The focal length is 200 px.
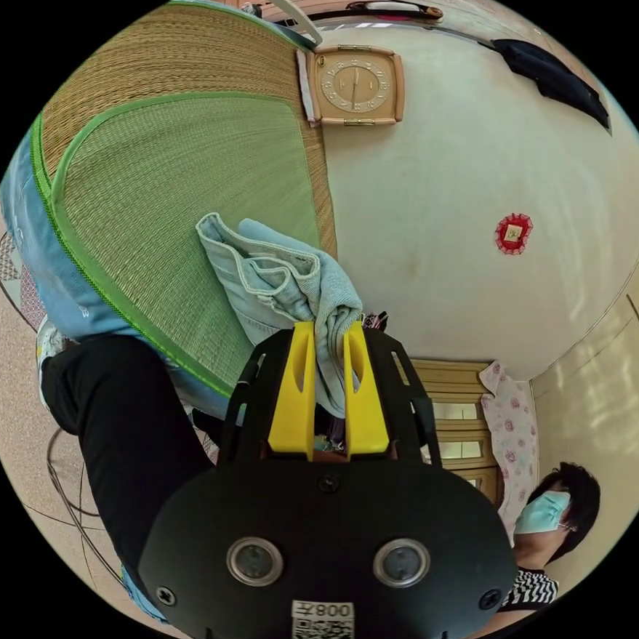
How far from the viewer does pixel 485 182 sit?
735 millimetres

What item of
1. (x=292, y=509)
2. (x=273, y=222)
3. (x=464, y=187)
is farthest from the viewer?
(x=464, y=187)

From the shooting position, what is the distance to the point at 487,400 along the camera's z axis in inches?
63.74

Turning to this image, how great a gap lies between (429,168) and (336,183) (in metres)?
0.51

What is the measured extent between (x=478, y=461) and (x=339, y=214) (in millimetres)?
2511

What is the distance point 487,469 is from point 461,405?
76.4 centimetres

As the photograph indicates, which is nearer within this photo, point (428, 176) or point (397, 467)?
point (397, 467)

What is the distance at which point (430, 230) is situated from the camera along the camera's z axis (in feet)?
3.52

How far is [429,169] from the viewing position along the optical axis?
2.639 ft

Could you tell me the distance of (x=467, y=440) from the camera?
1.50m

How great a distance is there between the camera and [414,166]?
32.52 inches

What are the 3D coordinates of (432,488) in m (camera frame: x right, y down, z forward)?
(0.032, 0.047, 0.040)

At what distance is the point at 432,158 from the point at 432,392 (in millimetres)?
2023

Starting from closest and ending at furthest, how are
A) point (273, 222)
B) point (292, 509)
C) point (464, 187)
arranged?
point (292, 509) → point (273, 222) → point (464, 187)

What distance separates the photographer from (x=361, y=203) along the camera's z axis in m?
1.08

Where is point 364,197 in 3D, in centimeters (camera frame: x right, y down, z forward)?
(24.9, -70.2, 104.1)

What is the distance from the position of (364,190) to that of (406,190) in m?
0.23

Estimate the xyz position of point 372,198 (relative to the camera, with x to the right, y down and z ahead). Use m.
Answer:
(0.293, -0.695, 1.030)

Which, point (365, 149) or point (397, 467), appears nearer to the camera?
point (397, 467)

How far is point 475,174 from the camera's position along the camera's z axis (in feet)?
2.39

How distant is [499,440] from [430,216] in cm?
213.3

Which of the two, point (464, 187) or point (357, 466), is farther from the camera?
point (464, 187)

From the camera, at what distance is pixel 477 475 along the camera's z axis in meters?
1.24
